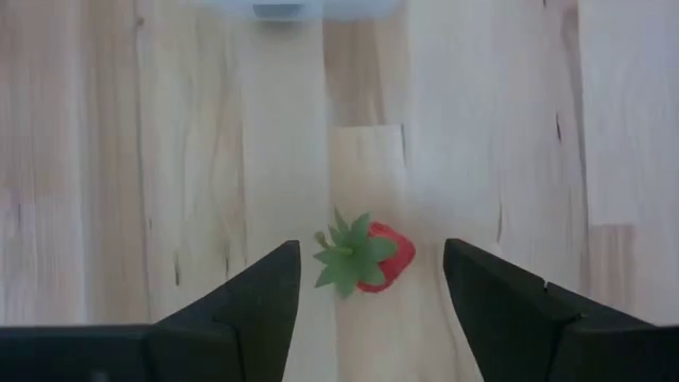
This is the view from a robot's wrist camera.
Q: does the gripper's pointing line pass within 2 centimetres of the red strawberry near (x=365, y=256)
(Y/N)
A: N
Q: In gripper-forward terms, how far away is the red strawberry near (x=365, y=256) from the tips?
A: about 4.9 centimetres
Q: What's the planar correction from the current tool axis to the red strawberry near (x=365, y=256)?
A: 0.1 centimetres right, 3.1 centimetres down
